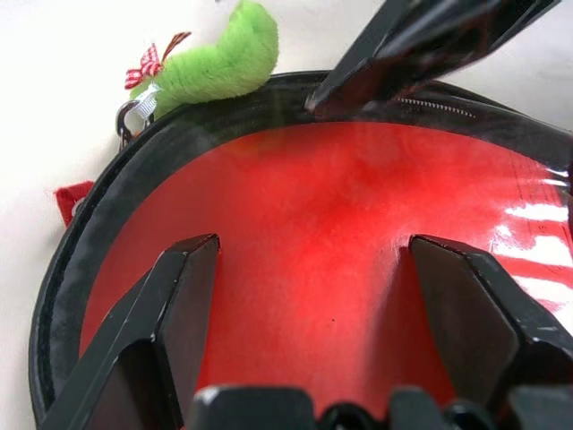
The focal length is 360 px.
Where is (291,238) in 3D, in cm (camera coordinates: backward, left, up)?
(-11.0, -0.2, -0.7)

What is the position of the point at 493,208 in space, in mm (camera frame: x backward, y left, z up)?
(-112, -67, 3)

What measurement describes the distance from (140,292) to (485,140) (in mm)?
123

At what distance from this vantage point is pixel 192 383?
0.075 meters

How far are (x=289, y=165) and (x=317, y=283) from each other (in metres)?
0.045

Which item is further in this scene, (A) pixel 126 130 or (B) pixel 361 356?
(A) pixel 126 130

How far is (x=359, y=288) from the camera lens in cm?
10.2

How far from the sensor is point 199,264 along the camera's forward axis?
8.6cm

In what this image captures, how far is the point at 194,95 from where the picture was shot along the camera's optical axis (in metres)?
0.137

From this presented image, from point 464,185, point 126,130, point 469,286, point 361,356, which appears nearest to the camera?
point 469,286

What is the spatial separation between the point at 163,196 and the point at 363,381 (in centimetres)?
8.4

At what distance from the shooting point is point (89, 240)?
0.109 meters

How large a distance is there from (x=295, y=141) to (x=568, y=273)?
0.095m

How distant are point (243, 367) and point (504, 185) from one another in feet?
0.330

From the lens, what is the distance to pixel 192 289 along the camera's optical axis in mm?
77

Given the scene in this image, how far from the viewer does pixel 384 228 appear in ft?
0.366

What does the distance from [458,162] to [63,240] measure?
13.1 cm

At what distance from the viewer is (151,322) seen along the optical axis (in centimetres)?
6.1

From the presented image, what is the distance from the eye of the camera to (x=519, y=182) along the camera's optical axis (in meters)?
0.117

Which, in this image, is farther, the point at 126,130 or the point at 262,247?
the point at 126,130

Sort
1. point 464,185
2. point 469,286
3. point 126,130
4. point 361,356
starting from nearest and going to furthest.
point 469,286
point 361,356
point 464,185
point 126,130

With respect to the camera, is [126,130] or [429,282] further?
[126,130]

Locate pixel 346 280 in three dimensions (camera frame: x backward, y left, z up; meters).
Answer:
(-0.103, -0.017, -0.019)
